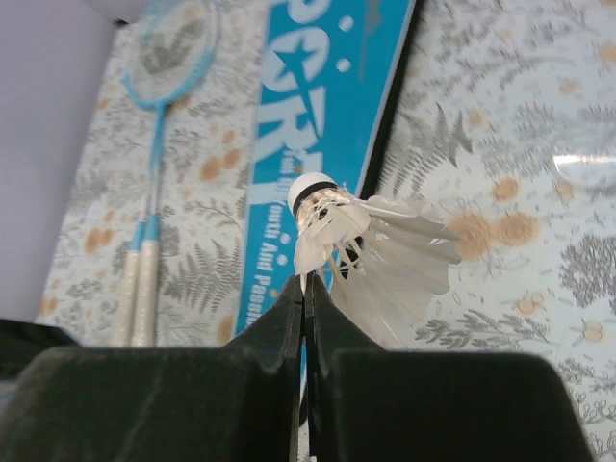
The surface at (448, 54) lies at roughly 407 mm from the camera.
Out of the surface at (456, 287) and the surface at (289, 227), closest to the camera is the surface at (456, 287).
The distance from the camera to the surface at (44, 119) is 732 mm.
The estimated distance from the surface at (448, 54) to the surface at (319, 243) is 361 mm.
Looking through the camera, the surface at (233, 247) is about 491 mm away.
